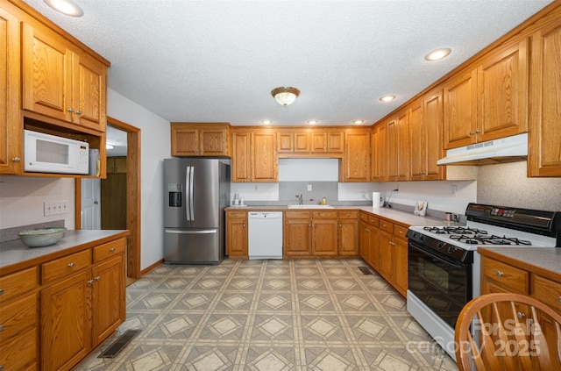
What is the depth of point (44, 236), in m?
1.473
